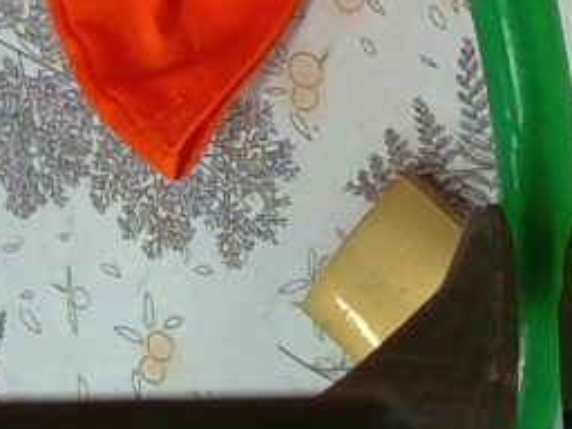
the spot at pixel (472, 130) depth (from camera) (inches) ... 9.9
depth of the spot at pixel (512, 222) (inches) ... 5.3
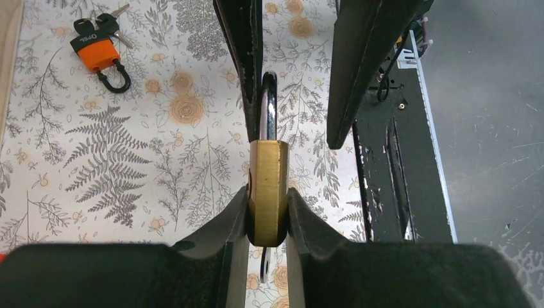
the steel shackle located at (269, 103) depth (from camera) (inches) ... 4.6
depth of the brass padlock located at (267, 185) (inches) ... 4.1
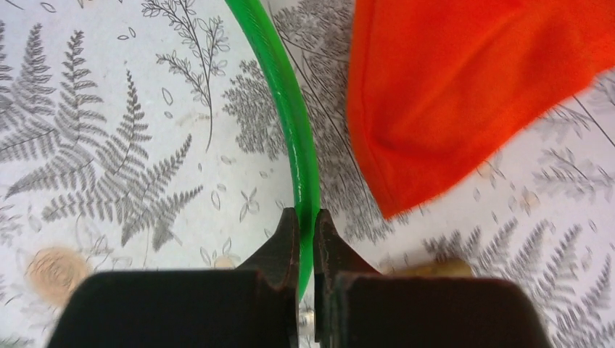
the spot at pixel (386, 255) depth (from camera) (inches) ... 7.2
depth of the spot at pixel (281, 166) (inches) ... 6.7
